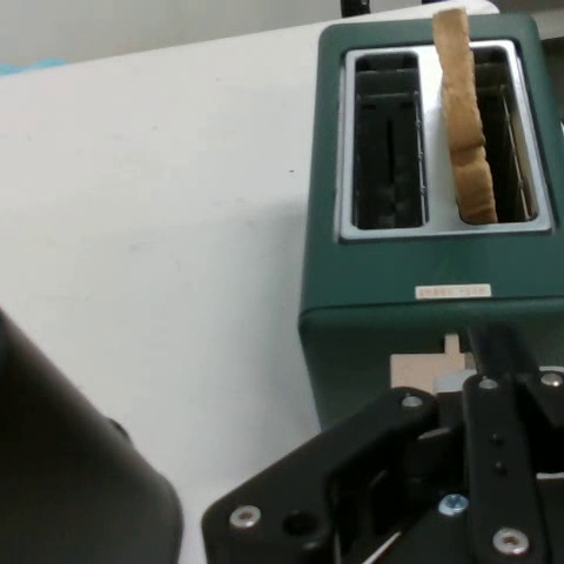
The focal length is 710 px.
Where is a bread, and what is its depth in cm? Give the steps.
Location: (464, 131)
Endpoints: (444, 120), (479, 115)
Size in pixels = sqrt((479 - 444)^2 + (120 - 115)^2) = 35 px
Actual size ≈ 1.5 cm
Distance = focal length * actual size / size in pixels = 710 * 1.5 / 35 = 30.4 cm
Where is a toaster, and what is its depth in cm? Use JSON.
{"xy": [447, 283], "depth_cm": 29.7}
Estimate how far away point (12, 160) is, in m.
0.620
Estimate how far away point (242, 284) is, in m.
0.512
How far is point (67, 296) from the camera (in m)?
0.515
